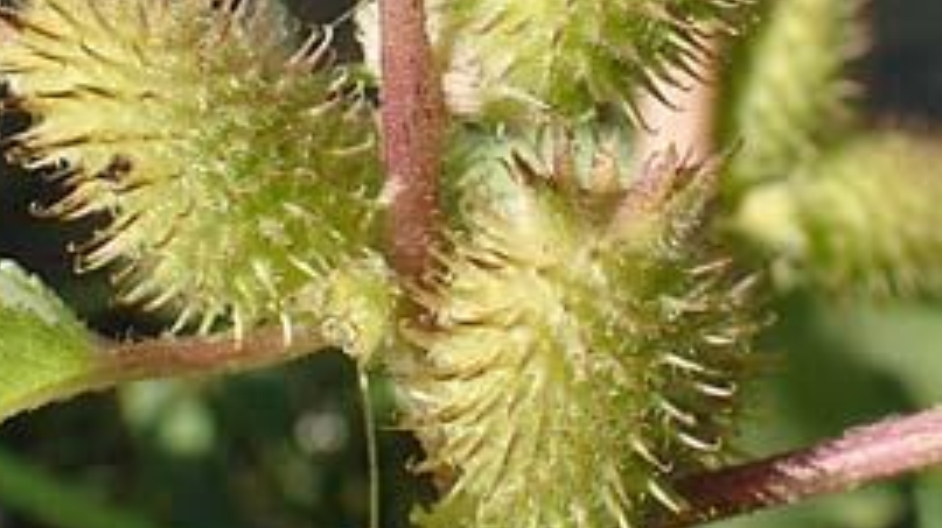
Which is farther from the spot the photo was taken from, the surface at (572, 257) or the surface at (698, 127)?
the surface at (698, 127)
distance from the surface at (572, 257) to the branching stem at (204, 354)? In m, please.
0.018 m
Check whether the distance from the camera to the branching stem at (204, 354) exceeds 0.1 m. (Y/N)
Y
